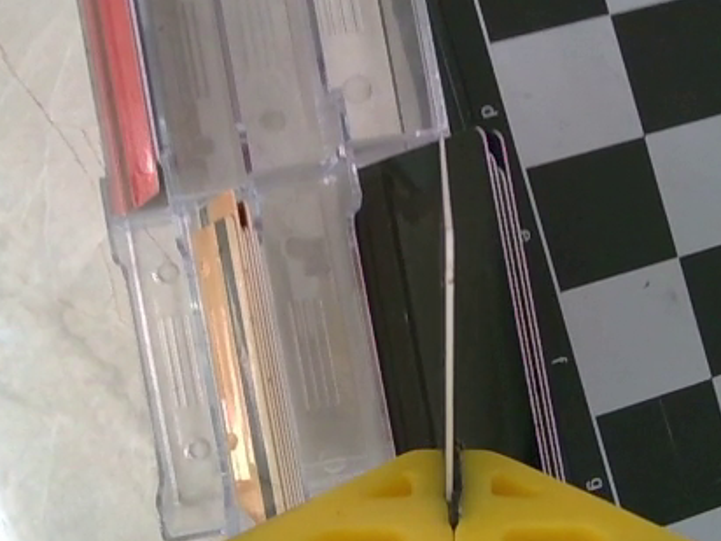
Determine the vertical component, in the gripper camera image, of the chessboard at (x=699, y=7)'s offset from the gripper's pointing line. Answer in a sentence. Nudge it 4.0 cm up.
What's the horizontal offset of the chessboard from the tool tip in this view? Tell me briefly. Just about 8.0 cm right.
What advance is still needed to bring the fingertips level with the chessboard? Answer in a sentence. It's 16.1 cm.
